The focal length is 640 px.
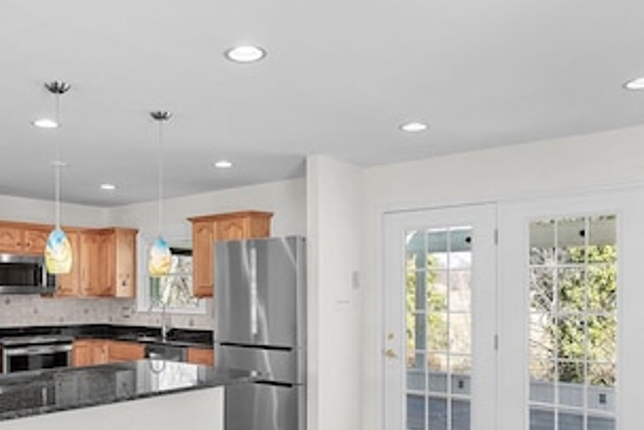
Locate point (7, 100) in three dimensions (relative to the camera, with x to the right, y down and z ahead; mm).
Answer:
(-1732, -627, 3417)

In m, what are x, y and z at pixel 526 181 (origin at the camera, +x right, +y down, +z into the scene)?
(1.42, -0.21, 4.89)

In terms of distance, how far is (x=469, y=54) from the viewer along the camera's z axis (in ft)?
10.1

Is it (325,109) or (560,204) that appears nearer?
(325,109)

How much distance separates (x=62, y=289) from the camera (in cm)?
687

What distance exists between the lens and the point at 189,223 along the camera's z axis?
685cm

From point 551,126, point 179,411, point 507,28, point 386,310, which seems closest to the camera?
point 507,28

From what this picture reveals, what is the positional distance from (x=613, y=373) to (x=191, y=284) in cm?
407

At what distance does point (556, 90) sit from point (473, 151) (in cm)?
146

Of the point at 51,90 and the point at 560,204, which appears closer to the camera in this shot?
the point at 51,90

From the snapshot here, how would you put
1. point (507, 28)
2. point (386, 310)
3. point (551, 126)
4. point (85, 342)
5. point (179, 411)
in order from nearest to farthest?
point (507, 28), point (179, 411), point (551, 126), point (386, 310), point (85, 342)

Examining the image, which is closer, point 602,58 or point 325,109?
point 602,58

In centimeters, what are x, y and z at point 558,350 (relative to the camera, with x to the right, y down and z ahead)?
(162, 97, 467)

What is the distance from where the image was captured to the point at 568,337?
464 centimetres

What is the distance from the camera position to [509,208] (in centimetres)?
494

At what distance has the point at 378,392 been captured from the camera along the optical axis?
534 centimetres

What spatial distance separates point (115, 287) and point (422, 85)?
491cm

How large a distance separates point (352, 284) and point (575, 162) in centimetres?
185

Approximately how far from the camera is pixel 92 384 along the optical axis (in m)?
3.26

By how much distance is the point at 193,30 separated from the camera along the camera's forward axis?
8.65 ft

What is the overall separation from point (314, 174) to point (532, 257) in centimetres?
169

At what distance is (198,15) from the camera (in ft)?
8.21

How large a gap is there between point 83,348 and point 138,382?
13.0 ft
